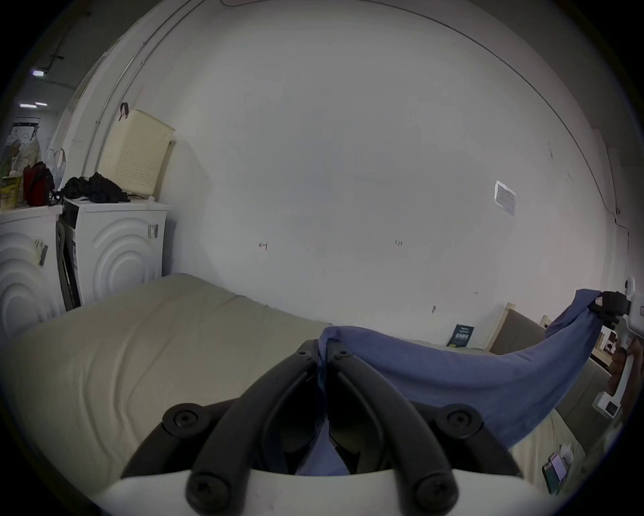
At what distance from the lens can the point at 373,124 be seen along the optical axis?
807 mm

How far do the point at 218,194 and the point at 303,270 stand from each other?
2.079 feet

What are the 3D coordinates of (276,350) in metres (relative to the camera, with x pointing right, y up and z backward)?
(-0.154, -0.310, -0.584)

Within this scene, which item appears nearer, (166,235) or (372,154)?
(372,154)

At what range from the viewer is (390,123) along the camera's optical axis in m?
0.798

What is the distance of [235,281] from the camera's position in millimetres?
969

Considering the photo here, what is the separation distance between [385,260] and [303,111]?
894 mm

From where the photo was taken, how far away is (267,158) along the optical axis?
0.869 m

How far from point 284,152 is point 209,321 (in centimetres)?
84.4

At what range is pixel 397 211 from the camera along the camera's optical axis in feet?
2.854

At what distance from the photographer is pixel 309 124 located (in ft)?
2.716

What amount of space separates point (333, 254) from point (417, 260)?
1.416 feet

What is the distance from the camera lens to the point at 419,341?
3.088 ft

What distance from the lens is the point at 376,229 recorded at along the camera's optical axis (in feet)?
2.918

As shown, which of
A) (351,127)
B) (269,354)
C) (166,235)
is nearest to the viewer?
(269,354)

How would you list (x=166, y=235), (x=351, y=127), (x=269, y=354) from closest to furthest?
1. (x=269, y=354)
2. (x=351, y=127)
3. (x=166, y=235)

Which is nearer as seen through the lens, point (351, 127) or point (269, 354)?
point (269, 354)

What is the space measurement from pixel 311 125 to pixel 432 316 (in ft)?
4.017

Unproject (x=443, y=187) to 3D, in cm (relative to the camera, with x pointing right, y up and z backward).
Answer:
(64.1, 37.7, -83.2)

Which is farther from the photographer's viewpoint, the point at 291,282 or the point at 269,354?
the point at 291,282

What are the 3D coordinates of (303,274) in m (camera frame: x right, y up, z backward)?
(-0.093, -0.080, -0.942)

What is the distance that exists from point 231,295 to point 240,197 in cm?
50.5

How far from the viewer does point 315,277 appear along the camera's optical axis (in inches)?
37.00
